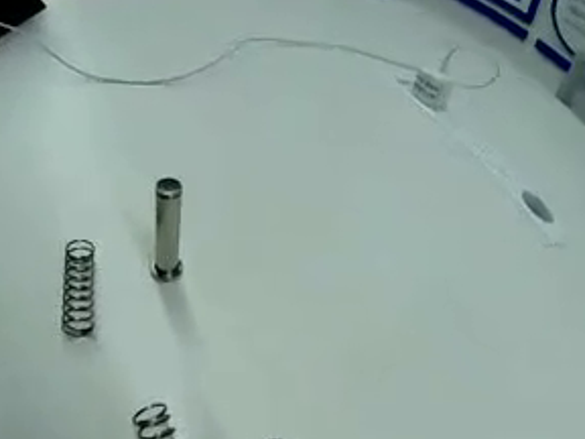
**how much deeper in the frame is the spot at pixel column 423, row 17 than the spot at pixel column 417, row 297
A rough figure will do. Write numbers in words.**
Twenty-six inches.

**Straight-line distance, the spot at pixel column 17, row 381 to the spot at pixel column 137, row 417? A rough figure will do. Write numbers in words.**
Two inches.

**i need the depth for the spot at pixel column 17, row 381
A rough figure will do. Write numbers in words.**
Six inches.

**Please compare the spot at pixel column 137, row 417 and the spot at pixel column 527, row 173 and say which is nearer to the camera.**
The spot at pixel column 137, row 417.

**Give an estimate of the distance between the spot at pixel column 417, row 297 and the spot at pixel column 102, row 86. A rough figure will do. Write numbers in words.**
Twelve inches.

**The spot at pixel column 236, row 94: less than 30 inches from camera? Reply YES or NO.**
YES.

